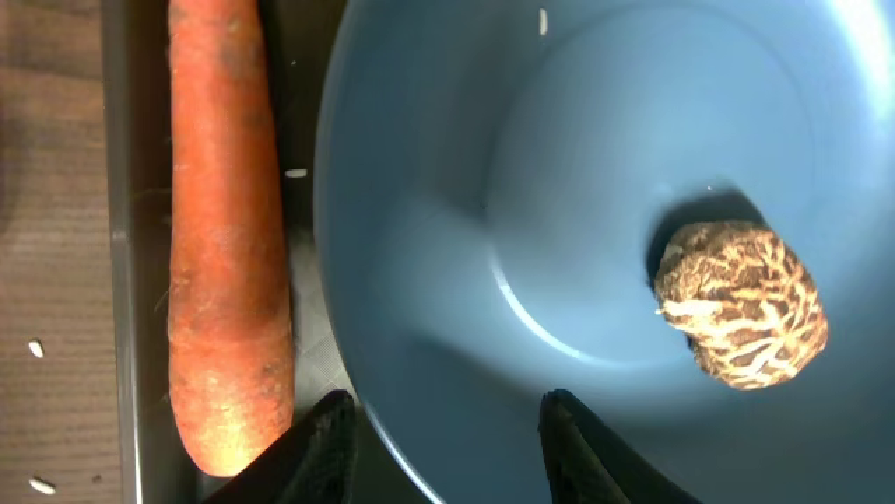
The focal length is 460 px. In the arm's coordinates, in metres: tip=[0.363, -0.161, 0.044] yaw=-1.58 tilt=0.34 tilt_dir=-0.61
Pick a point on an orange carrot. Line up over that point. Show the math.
Orange carrot: pixel (231, 363)
Going straight down, the gripper lands at: (429, 367)
Offset right in the picture ≈ -0.047 m
Offset up in the picture ≈ 0.006 m
Picture right, in the arm's axes = (cos(yaw), sin(yaw)) = (cos(-1.58), sin(-1.58)) = (-0.009, -1.000)
Picture up, in the arm's axes = (-sin(yaw), cos(yaw)) = (1.000, -0.009)
Move = offset right × picture right + offset up × picture up = -0.047 × (-0.009, -1.000) + 0.006 × (1.000, -0.009) = (0.006, 0.047) m
New position = tip + move = (0.363, -0.161) + (0.006, 0.047) = (0.369, -0.114) m
Distance to move = √(0.006² + 0.047²) = 0.047 m
Lined up already (within 0.02 m)? 0.047 ≥ 0.02, so no
